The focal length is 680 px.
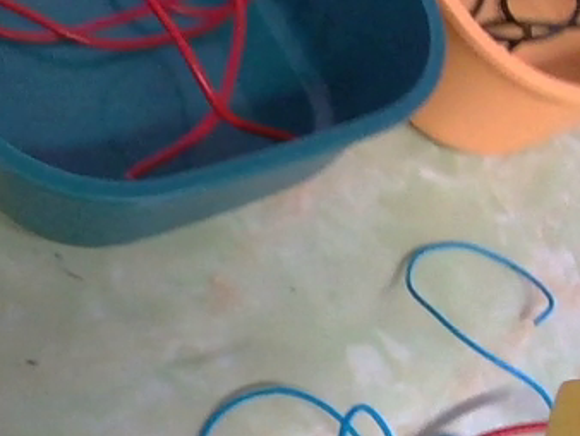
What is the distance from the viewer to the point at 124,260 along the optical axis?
223mm

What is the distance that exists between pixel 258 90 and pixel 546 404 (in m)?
0.157

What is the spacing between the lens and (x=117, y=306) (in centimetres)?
21.6

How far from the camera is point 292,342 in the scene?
234 mm

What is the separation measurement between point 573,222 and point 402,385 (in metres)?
0.118

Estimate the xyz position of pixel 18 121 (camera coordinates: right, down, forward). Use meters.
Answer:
(-0.095, -0.034, 0.224)

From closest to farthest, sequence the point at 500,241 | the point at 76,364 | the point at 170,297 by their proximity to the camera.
the point at 76,364, the point at 170,297, the point at 500,241

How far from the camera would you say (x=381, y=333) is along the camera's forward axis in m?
0.248

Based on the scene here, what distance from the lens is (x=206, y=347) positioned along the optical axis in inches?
8.72

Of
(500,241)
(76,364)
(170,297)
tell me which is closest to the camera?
(76,364)

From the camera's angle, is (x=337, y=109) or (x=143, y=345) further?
(x=337, y=109)

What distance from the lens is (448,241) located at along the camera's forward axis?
27.6cm

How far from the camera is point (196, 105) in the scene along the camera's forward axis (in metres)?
0.254

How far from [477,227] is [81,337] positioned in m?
0.163

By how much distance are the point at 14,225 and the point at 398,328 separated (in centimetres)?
13.9

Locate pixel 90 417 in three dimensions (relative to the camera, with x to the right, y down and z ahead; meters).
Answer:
(-0.059, 0.059, 0.199)

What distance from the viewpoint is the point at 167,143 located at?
0.796 ft

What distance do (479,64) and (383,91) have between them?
0.111 feet

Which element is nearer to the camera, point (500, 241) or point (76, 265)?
point (76, 265)

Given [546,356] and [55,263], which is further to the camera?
[546,356]

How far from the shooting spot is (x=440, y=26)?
8.92 inches

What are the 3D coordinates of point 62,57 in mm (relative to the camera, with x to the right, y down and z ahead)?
(-85, -60, 242)

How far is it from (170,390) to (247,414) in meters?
0.026
